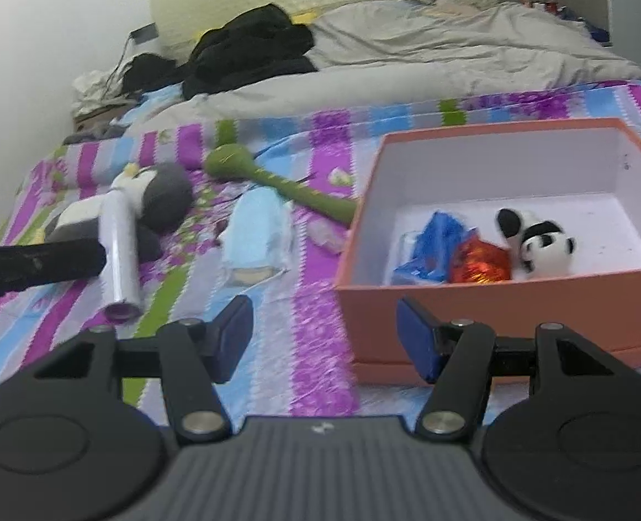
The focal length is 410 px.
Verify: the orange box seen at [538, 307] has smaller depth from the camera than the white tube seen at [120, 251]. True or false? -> True
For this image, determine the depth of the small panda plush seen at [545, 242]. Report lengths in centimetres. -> 36.3 centimetres
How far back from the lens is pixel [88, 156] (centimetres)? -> 92.1 centimetres
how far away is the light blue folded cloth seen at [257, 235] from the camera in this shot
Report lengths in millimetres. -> 563 millimetres
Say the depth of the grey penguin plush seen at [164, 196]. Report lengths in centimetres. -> 64.5 centimetres
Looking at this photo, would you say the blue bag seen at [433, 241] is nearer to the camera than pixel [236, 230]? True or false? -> True
